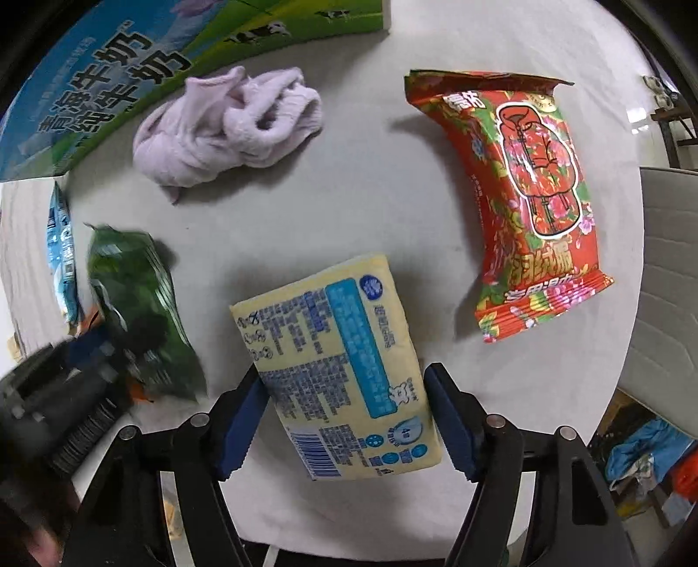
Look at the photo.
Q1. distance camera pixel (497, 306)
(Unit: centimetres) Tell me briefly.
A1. Pixel (497, 306) sits 9.5 cm from the camera.

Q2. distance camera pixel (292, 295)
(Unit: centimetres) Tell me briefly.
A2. Pixel (292, 295) sits 9.0 cm from the camera.

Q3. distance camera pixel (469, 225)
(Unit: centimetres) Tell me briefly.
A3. Pixel (469, 225) sits 10.5 cm from the camera.

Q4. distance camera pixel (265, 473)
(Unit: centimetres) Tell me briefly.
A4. Pixel (265, 473) sits 15.1 cm from the camera.

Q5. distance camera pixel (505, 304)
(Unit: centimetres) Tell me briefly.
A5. Pixel (505, 304) sits 9.3 cm from the camera.

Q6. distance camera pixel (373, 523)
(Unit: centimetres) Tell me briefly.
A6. Pixel (373, 523) sits 15.4 cm from the camera.

